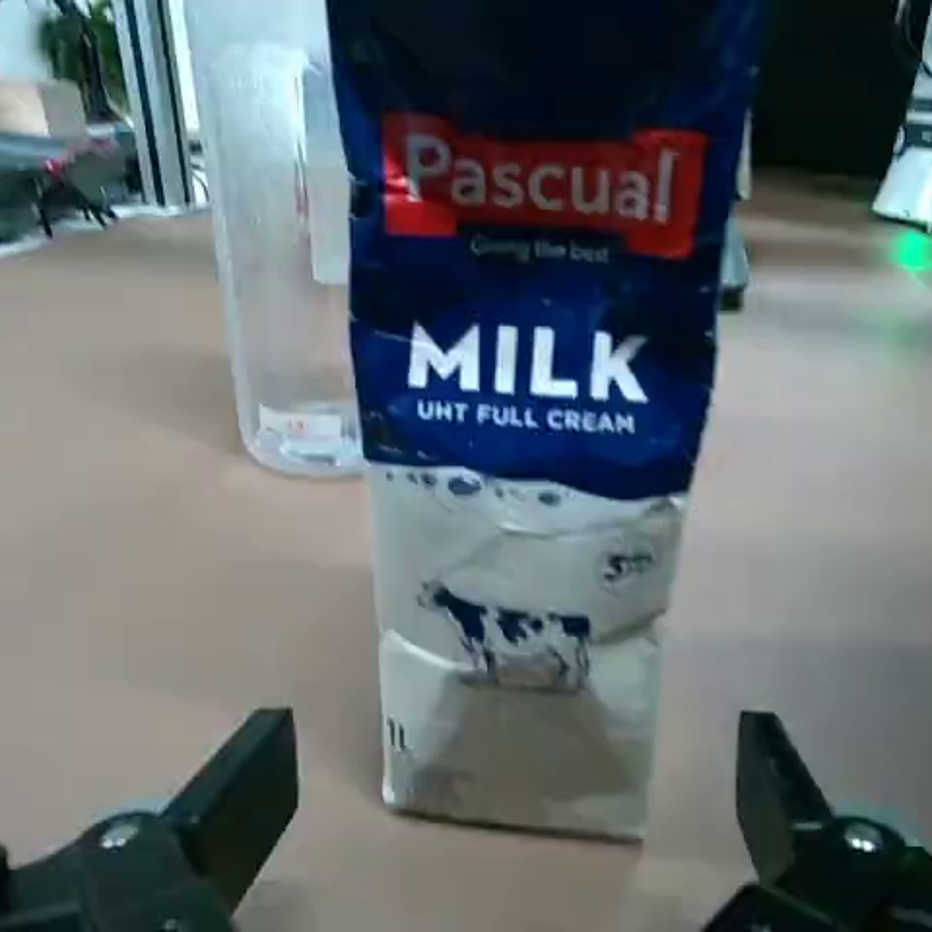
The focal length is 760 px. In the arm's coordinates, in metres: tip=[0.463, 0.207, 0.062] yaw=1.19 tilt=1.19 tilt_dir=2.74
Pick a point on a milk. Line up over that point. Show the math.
Milk: at (536, 430)
Going straight down, the gripper lands at: (513, 899)
Offset right in the image ≈ 0.001 m
Offset up in the image ≈ 0.017 m
Image right, in the arm's axes = (cos(yaw), sin(yaw)) = (cos(1.19), sin(1.19)) = (0.372, 0.928)
Image up, in the arm's axes = (-sin(yaw), cos(yaw)) = (-0.928, 0.372)
Move = offset right × image right + offset up × image up = 0.001 × (0.372, 0.928) + 0.017 × (-0.928, 0.372) = (-0.015, 0.007) m
Goal = tip + move = (0.463, 0.207) + (-0.015, 0.007) = (0.448, 0.214) m
Distance to move = √((-0.015)² + 0.007²) = 0.017 m
Lined up already (within 0.02 m)? 0.017 < 0.02, so yes
